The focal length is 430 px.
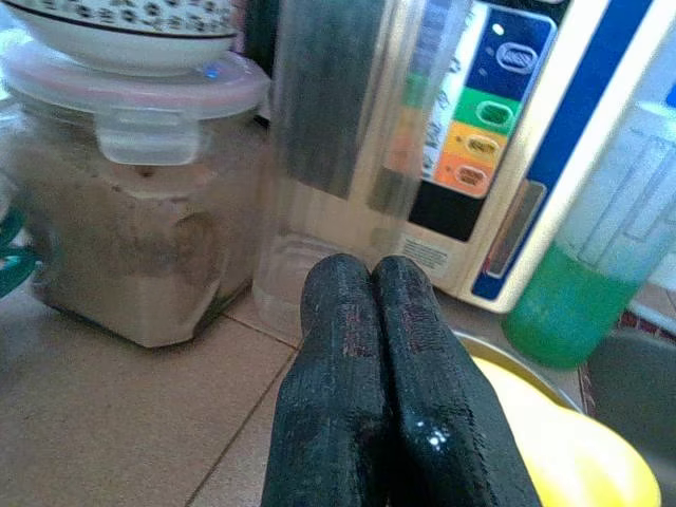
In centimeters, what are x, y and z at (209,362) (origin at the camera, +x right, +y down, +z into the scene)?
(-7.5, 6.3, 24.4)

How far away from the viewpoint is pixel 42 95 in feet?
0.551

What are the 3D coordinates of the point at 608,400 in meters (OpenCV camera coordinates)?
(0.189, 0.104, 0.297)

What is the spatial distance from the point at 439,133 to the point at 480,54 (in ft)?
0.152

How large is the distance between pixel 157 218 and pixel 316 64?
0.321ft

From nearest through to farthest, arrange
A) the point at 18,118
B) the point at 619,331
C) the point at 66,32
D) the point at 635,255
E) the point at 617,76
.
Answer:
the point at 66,32, the point at 18,118, the point at 617,76, the point at 635,255, the point at 619,331

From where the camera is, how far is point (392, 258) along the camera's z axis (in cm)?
9.4

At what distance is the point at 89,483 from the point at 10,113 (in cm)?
16.2

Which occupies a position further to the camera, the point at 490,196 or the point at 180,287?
the point at 490,196

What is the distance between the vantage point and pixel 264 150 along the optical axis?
8.58 inches

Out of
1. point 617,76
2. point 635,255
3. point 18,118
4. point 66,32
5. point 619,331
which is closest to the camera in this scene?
point 66,32

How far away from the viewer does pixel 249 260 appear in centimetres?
26.1

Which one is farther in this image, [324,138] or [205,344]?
[205,344]

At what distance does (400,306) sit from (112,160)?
0.488 feet

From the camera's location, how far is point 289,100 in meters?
0.204

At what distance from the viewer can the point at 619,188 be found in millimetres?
228

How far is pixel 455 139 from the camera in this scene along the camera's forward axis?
249 mm

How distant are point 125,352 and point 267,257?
0.313 feet

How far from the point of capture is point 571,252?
0.256 m

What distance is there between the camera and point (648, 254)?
0.238 m

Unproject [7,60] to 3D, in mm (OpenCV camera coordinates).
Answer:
(-131, -76, 168)

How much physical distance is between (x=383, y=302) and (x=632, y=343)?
380mm

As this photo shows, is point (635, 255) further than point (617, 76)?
Yes
